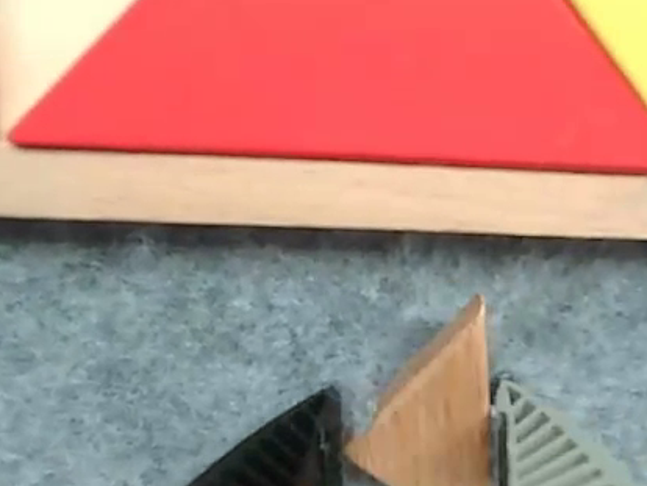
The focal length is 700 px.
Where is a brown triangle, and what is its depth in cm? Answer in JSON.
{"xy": [427, 444], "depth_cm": 11.5}
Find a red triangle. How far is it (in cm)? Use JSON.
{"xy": [385, 46], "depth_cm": 9.6}
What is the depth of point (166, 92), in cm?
9.6
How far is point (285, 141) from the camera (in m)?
0.098
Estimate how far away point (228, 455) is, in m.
0.106
